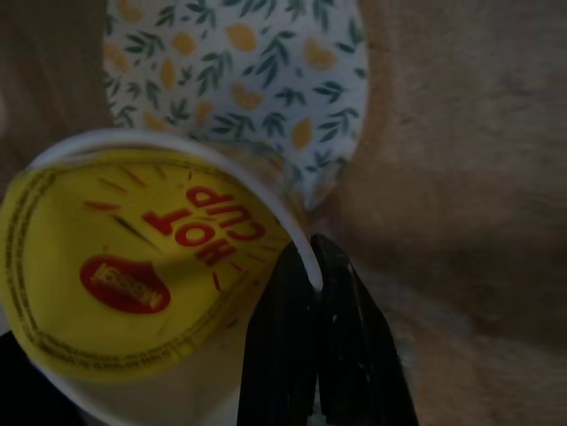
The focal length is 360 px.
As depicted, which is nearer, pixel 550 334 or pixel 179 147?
pixel 179 147

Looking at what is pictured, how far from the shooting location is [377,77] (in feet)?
0.610

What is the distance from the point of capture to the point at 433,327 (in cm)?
22.2

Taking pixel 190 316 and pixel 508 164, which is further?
pixel 508 164

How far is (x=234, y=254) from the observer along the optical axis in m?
0.133

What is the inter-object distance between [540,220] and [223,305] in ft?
0.513

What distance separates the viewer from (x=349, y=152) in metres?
0.198

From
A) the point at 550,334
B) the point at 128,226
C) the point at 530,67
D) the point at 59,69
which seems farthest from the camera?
the point at 59,69

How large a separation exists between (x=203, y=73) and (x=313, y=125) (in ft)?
0.268

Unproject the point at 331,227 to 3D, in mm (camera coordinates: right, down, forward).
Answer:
(30, 10, 229)

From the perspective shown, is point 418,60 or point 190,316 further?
point 418,60

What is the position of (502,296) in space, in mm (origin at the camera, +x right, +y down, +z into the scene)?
(121, 47, 198)

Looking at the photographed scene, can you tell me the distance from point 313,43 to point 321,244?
0.140 metres

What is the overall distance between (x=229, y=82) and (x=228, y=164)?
159mm

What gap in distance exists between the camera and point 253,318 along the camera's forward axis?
0.236 ft

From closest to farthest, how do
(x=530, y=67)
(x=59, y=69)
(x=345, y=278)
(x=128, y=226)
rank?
(x=345, y=278)
(x=128, y=226)
(x=530, y=67)
(x=59, y=69)

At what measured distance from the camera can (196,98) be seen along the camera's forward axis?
23.8 cm

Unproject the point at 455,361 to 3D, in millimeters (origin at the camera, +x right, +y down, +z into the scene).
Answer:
(107, 94, 223)

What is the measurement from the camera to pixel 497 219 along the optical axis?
0.593ft

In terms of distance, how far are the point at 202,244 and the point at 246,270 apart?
0.069ft

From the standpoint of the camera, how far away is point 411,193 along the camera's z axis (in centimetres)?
19.7

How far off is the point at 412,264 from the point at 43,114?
1.092 ft

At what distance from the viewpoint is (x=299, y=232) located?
0.081 metres
